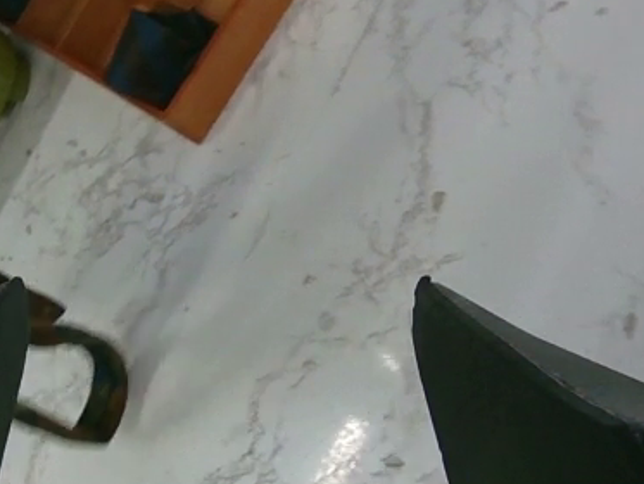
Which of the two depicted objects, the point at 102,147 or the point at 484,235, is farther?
the point at 102,147

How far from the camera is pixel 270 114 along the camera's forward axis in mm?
524

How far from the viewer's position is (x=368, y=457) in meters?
0.421

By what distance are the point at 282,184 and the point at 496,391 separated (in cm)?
40.2

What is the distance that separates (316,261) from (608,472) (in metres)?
0.393

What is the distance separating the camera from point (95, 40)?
595 mm

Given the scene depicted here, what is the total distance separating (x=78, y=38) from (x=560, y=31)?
0.407 m

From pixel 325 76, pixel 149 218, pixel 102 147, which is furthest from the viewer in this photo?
pixel 102 147

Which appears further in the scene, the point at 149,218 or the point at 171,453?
the point at 149,218

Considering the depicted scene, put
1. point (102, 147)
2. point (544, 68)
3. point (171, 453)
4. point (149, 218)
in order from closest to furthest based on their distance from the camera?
1. point (544, 68)
2. point (171, 453)
3. point (149, 218)
4. point (102, 147)

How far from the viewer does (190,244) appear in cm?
52.2

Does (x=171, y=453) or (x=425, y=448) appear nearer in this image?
(x=425, y=448)

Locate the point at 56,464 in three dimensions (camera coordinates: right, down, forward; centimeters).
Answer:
(-21.1, 17.7, 52.2)

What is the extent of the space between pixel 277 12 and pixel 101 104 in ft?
0.645

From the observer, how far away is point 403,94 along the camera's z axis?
0.479 m

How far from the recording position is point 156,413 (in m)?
0.493

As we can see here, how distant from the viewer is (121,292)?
540 mm

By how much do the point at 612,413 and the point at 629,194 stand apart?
0.349 m

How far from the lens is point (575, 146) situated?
420 millimetres

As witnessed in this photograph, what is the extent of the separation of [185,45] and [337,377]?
26.9 cm

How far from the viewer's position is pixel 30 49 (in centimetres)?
68.7

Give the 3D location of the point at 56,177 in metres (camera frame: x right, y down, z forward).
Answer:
(-0.252, -0.061, 0.612)

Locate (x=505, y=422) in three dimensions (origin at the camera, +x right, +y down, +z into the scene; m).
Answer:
(0.027, 0.027, 0.107)
